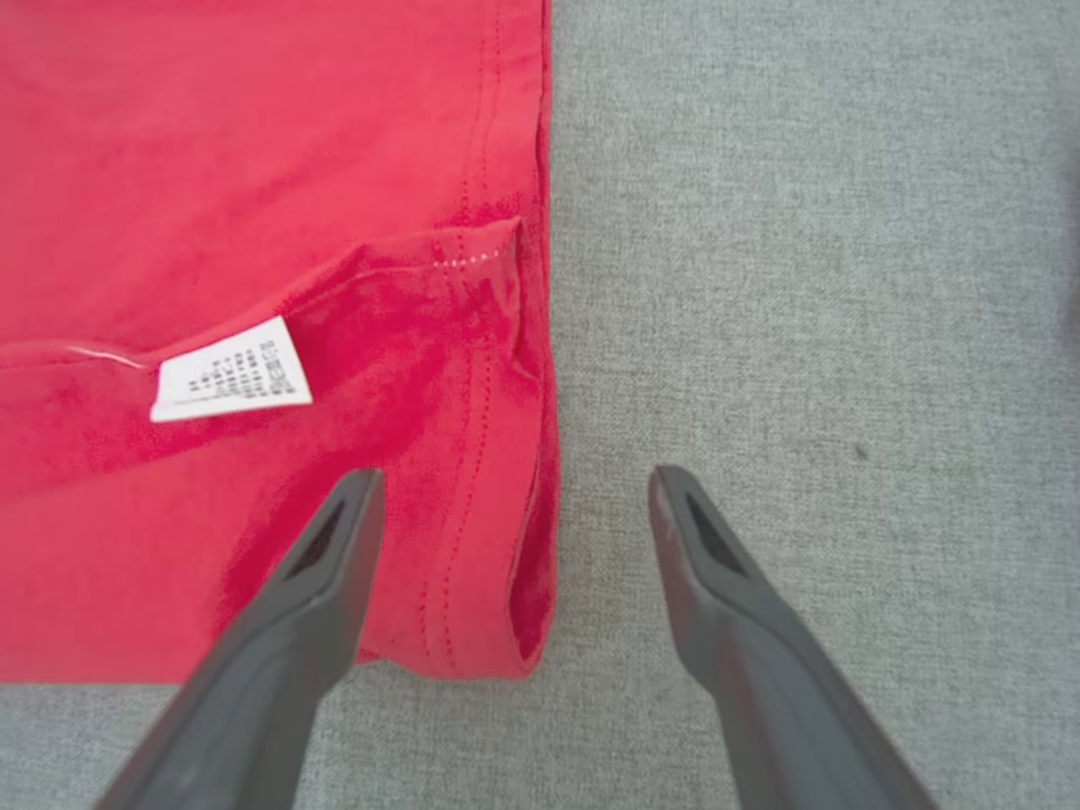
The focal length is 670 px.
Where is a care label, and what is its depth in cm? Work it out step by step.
Position in the image: (234, 376)
Opposite edges: (222, 339), (231, 411)
Span in the image = sqrt((231 - 222)**2 + (411 - 339)**2) = 73 px
Physical span ~ 1.4 cm
Distance from the camera = focal length * physical span / span in the image = 670 * 1.4 / 73 = 12.8 cm
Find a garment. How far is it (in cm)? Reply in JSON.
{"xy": [46, 170], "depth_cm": 17.9}
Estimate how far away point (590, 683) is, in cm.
13.9
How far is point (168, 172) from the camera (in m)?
0.176
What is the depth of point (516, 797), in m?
0.136
